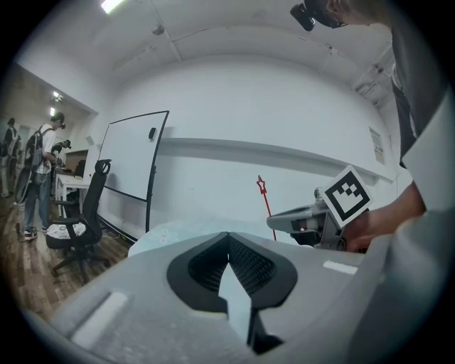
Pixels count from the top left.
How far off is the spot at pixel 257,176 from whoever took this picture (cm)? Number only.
108.1
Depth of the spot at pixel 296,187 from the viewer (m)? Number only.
1.037
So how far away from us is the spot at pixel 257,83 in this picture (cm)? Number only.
102.5
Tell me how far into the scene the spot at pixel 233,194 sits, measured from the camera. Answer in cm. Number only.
108.2
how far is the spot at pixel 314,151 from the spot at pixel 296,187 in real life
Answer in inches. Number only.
16.4
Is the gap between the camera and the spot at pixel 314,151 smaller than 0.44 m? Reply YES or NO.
NO
